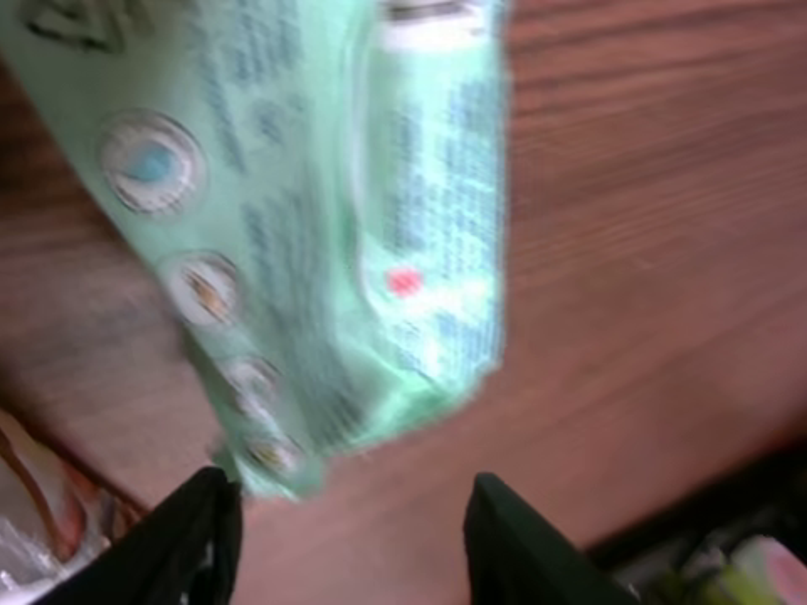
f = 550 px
The distance from the fingertips to the teal plastic packet at 321,120 is 6.3 centimetres.
